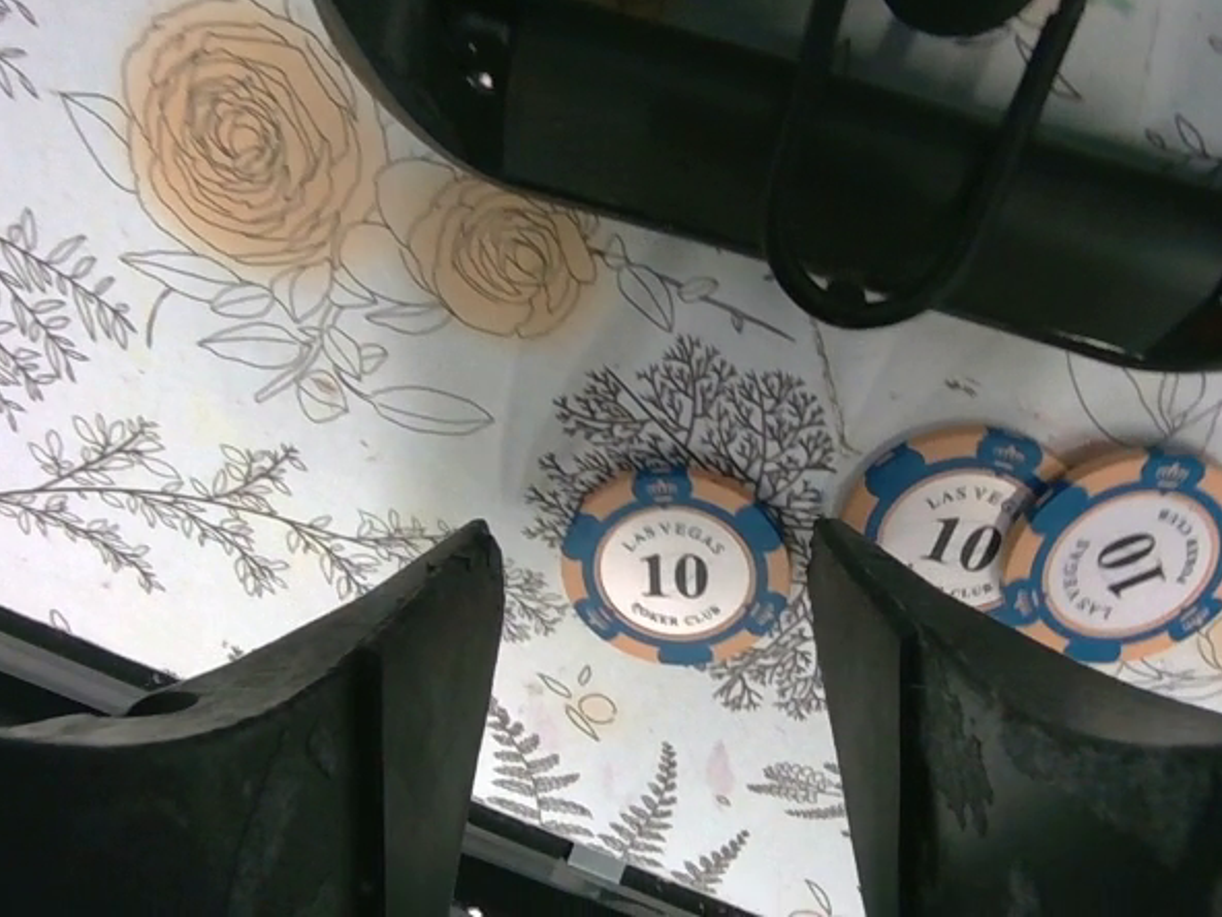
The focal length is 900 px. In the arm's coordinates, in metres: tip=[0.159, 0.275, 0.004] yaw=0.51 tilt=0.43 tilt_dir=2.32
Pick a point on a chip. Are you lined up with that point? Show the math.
Chip: pixel (673, 550)
Spot straight below the gripper: (657, 533)
Offset right in the picture ≈ 0.003 m
Offset up in the picture ≈ -0.003 m
Picture right, in the arm's axes = (cos(yaw), sin(yaw)) = (cos(0.51), sin(0.51)) = (0.873, 0.488)
Picture up, in the arm's axes = (-sin(yaw), cos(yaw)) = (-0.488, 0.873)
Move = offset right × picture right + offset up × picture up = 0.003 × (0.873, 0.488) + (-0.003) × (-0.488, 0.873) = (0.004, -0.001) m
Target = tip + move = (0.159, 0.275) + (0.004, -0.001) = (0.163, 0.274) m
Distance to move = √(0.004² + (-0.001)²) = 0.004 m
Lined up (within 0.02 m)? 0.004 < 0.02, so yes
